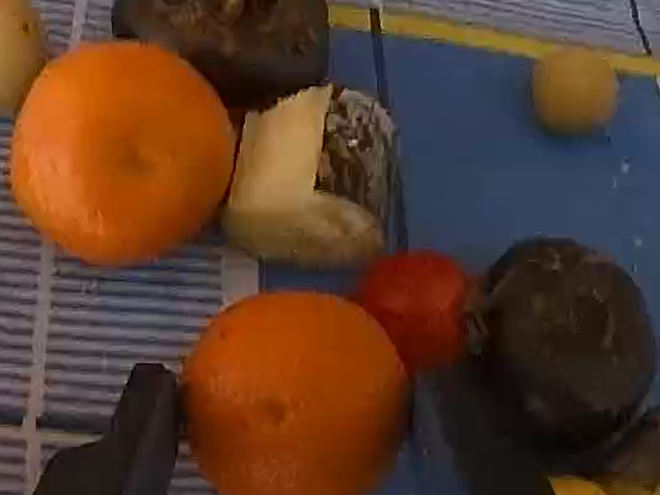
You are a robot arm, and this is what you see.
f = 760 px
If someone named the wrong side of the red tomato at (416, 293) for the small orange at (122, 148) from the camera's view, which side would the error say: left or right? right
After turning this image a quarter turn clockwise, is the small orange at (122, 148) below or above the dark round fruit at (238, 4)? above
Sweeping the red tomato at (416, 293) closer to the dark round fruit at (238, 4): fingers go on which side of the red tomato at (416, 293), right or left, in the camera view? right
